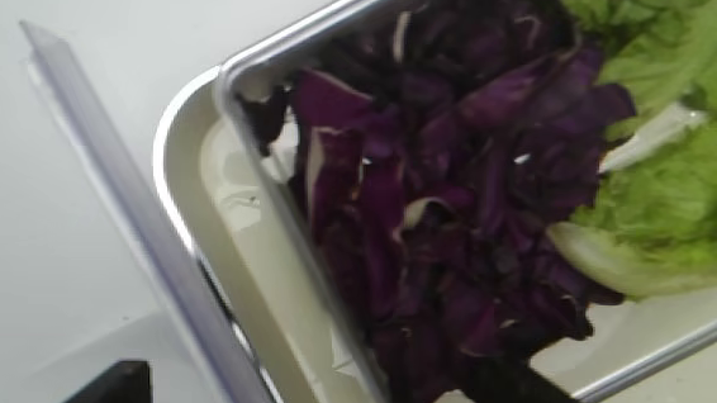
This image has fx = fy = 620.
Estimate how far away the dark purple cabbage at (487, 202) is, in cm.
19.9
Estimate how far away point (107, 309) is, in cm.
22.3
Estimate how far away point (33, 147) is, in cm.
21.4
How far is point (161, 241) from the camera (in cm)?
22.1
